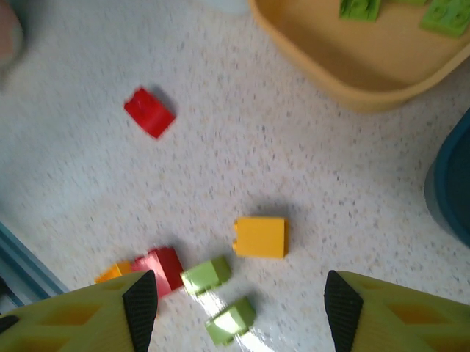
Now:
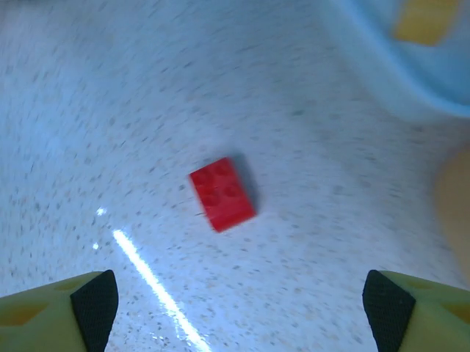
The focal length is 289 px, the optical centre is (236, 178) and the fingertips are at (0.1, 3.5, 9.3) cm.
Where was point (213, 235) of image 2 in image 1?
[154, 141]
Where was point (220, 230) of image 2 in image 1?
[157, 136]
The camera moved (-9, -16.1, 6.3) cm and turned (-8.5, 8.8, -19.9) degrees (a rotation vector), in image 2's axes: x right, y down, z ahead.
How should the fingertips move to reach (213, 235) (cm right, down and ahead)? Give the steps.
In image 1: (154, 141)
Lens distortion: small
With the camera's turn undone = (154, 141) rotated by (8.5, -8.8, 19.9) degrees = (127, 57)
Shift in y = 57 − 235 = -178 px
Pixels from centre = 57 − 178 = -121 px
Depth = (focal length × move down − pixels from centre × move ahead) ÷ shift = (289 × (-16.1) − (-121) × 6.3) ÷ (-178) = (-4652.9 − (-762.3)) ÷ (-178) = -3890.6 ÷ (-178) = 21.9 cm
Right of the camera = (x − centre x) × depth ÷ focal length = (213 − 236) × 21.9 ÷ 289 = -1.7 cm
Down from the camera = (y − centre y) × depth ÷ focal length = (235 − 178) × 21.9 ÷ 289 = 4.3 cm
Offset = (right, down, depth) − fingertips = (-1.7, 4.3, 21.9) − (0.1, 3.5, 9.3) = (-1.8, 0.8, 12.6) cm
If I closed now, would that point be between the fingertips? no
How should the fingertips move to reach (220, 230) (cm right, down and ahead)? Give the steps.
In image 1: (157, 136)
Lens distortion: small
With the camera's turn undone = (157, 136) rotated by (8.5, -8.8, 19.9) degrees = (132, 53)
Shift in y = 53 − 230 = -177 px
Pixels from centre = 53 − 178 = -125 px
Depth = (focal length × move down − pixels from centre × move ahead) ÷ shift = (289 × (-16.1) − (-125) × 6.3) ÷ (-177) = (-4652.9 − (-787.5)) ÷ (-177) = -3865.4 ÷ (-177) = 21.8 cm
Right of the camera = (x − centre x) × depth ÷ focal length = (220 − 236) × 21.8 ÷ 289 = -1.2 cm
Down from the camera = (y − centre y) × depth ÷ focal length = (230 − 178) × 21.8 ÷ 289 = 3.9 cm
Offset = (right, down, depth) − fingertips = (-1.2, 3.9, 21.8) − (0.1, 3.5, 9.3) = (-1.3, 0.4, 12.5) cm
If I closed now, would that point be between the fingertips? no
